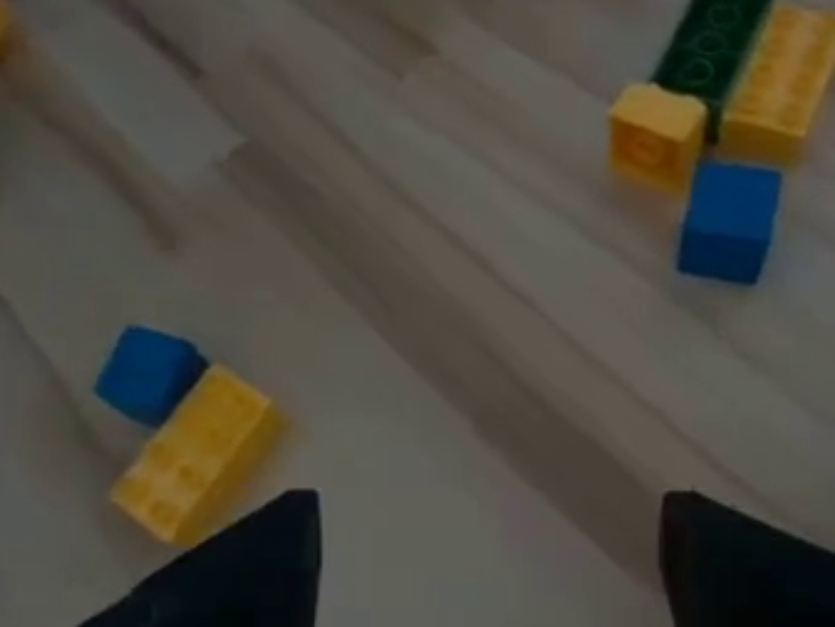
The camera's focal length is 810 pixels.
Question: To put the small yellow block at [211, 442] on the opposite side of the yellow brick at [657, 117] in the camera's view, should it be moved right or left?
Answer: right

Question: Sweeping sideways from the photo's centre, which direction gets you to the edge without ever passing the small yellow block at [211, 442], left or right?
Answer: right

